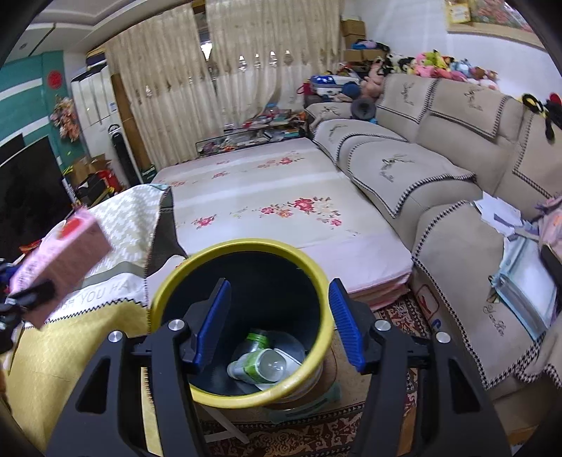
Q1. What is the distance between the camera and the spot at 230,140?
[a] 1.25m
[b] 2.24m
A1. b

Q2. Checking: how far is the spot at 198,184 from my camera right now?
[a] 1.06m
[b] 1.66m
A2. b

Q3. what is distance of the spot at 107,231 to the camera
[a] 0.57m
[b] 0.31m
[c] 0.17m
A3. b

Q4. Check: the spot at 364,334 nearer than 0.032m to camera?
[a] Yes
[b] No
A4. b

